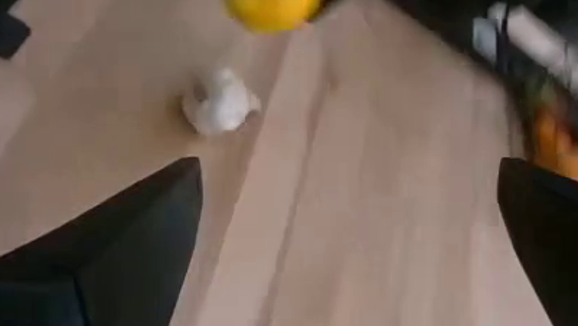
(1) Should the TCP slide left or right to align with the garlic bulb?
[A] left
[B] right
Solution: A
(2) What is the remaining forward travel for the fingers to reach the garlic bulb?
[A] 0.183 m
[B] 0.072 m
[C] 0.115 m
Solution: A
